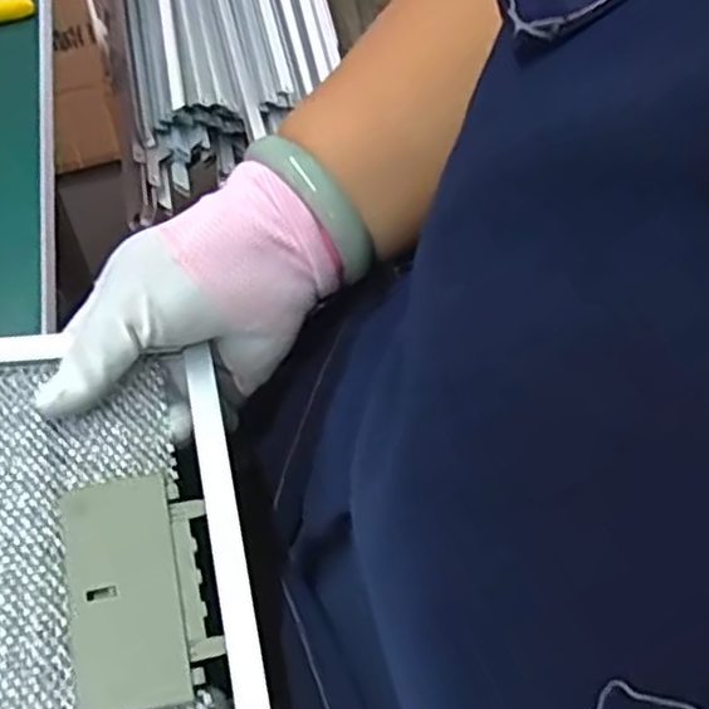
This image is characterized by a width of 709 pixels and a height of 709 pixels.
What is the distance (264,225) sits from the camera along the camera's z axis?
328 mm

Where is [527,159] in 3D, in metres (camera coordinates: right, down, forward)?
(0.038, -0.044, 0.196)

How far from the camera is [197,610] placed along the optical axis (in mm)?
305

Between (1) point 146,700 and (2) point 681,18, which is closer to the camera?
(2) point 681,18

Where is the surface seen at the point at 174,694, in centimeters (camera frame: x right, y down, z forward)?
(-6.4, 11.9, 29.0)

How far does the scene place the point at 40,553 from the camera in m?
0.312

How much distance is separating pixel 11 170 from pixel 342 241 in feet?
0.686

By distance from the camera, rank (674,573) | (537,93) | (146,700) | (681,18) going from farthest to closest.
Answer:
(146,700), (537,93), (681,18), (674,573)

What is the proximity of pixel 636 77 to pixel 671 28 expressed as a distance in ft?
0.037

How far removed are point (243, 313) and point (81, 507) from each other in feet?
0.321

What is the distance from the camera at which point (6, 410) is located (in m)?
0.335

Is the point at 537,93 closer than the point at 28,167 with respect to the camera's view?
Yes

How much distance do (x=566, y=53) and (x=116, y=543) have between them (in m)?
0.229

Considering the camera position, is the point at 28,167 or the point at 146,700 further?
the point at 28,167

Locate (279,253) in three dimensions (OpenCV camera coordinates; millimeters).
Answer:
(-32, -40, 334)

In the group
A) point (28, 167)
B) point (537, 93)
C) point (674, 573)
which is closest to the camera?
point (674, 573)

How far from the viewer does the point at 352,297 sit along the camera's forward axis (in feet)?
1.203

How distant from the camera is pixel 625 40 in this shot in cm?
18.6

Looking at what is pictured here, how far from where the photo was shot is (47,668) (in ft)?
0.960

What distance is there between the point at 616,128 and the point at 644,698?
110 mm

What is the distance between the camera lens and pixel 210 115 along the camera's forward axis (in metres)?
0.615

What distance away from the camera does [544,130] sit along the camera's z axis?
19.5 centimetres

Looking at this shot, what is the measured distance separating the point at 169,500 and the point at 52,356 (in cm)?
8.2
